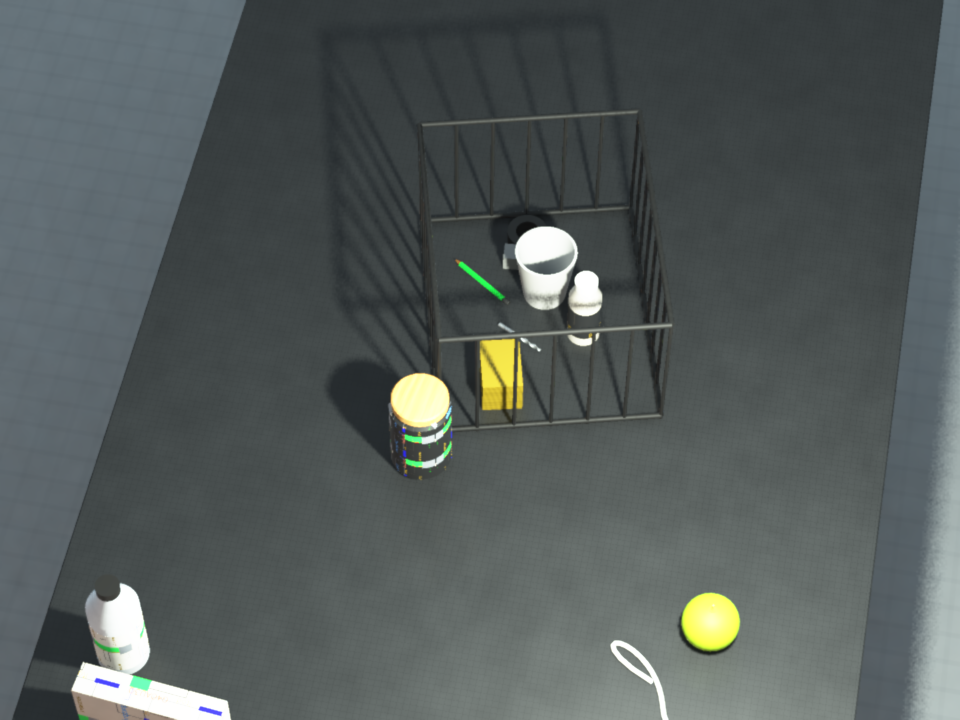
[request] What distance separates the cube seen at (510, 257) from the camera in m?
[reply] Close to 3.45 m.
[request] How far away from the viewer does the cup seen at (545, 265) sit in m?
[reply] About 3.45 m from the camera.
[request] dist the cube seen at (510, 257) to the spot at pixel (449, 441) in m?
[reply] They're about 0.33 m apart.
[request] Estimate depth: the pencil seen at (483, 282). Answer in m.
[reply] That's 3.45 m.
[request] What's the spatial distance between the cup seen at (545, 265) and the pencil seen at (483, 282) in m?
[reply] Best guess: 0.09 m.
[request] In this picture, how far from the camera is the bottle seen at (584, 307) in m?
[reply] About 3.33 m.
